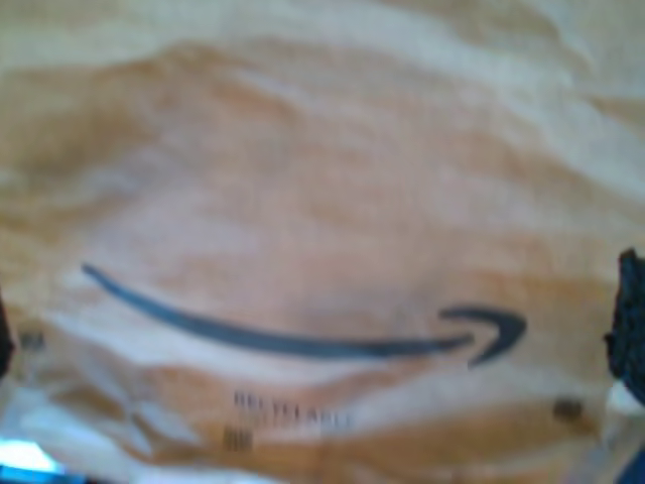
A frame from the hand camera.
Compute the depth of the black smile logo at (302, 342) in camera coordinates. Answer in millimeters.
403 millimeters

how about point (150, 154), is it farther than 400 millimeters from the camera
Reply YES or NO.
NO

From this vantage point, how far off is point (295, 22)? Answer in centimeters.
25.1 centimeters

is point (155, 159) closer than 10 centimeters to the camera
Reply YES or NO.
NO

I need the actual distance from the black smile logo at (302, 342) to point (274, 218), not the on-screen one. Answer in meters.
0.105 meters

